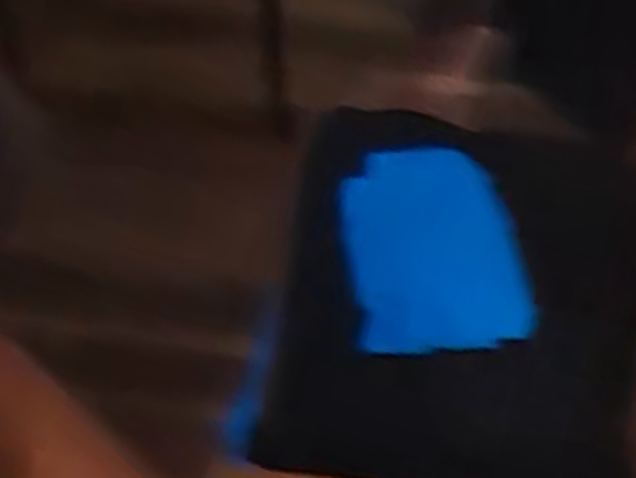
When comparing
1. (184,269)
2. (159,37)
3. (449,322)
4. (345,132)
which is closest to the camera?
(449,322)

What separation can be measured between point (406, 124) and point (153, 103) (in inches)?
40.26

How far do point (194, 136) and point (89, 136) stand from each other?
0.21 m

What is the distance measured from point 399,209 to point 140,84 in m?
1.16

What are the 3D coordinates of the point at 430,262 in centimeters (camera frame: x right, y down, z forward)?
(11.6, 2.4, 119.2)

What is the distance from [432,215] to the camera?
4.011 ft

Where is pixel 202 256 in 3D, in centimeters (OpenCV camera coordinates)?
(-21.5, 3.3, 218.9)

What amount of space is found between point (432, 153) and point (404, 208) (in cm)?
7.7

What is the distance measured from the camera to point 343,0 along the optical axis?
2151mm

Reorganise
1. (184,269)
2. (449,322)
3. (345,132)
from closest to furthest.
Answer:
(449,322)
(345,132)
(184,269)

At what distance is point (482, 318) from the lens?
1.16 m

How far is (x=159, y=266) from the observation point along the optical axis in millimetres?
2052

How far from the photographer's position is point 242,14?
222.3cm

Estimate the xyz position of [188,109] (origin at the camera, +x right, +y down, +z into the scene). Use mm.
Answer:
(-243, -245, 2219)

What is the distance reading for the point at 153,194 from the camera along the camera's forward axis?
2.21 meters

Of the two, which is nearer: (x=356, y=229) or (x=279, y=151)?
(x=356, y=229)

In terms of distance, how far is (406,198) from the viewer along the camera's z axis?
123.2cm

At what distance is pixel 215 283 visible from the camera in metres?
2.02

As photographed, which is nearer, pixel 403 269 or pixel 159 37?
pixel 403 269

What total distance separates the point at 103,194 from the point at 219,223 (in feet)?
0.75

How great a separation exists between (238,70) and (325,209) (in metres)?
1.05

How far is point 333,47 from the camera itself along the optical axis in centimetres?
212.3

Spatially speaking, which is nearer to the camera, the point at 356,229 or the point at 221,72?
the point at 356,229
